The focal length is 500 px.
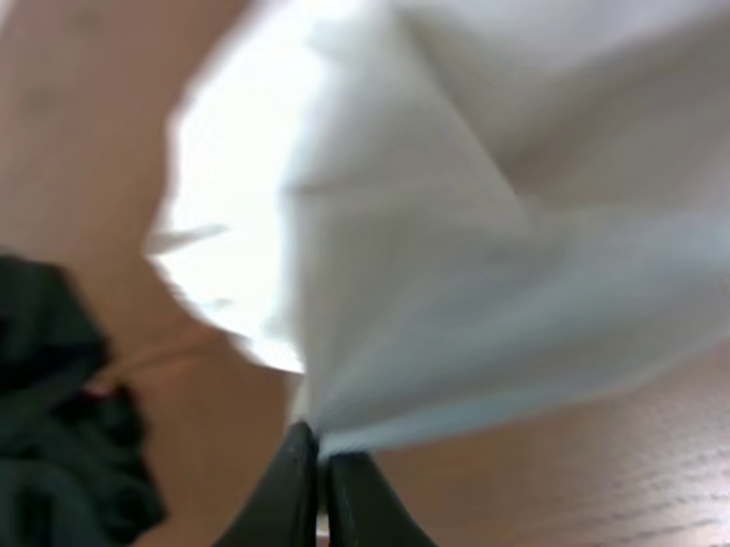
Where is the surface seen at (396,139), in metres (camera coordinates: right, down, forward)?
(0.012, -0.054, 0.200)

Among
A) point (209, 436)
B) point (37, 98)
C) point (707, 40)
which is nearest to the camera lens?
point (707, 40)

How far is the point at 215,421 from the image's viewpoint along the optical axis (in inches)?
10.91

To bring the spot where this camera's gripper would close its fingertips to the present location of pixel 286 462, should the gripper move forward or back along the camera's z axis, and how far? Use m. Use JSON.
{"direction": "back", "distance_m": 0.021}

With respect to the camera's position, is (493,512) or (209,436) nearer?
(493,512)

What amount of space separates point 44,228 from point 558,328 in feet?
1.203

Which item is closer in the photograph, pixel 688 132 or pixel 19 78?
pixel 688 132

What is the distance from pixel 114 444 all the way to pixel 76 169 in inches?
7.56

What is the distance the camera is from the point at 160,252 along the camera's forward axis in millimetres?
291

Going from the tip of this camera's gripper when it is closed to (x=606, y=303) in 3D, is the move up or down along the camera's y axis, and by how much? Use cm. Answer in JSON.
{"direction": "up", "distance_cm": 2.4}

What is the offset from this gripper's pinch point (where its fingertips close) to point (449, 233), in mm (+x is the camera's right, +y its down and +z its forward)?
(40, -49, 95)

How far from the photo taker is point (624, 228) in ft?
0.546

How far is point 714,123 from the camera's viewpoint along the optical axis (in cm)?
15.7

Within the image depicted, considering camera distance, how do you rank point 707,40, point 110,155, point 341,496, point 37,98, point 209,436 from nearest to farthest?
point 341,496 < point 707,40 < point 209,436 < point 110,155 < point 37,98

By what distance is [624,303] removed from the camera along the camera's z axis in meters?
0.167

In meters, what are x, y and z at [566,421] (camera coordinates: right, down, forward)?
(0.073, 0.054, 0.186)

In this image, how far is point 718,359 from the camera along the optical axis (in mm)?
162

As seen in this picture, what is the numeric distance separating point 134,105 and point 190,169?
76 mm

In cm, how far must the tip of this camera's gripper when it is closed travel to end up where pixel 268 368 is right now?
16.6

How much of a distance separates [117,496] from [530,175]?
0.992ft

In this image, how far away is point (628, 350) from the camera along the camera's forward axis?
17.1 centimetres

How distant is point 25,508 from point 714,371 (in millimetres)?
406

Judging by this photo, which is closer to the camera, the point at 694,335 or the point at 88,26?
the point at 694,335

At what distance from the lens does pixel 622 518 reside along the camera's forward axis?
0.179 meters

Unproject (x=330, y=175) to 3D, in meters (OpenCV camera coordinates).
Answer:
(-0.015, -0.042, 0.210)

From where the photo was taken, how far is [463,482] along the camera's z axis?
8.15 inches

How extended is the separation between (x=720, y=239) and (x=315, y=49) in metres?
0.167
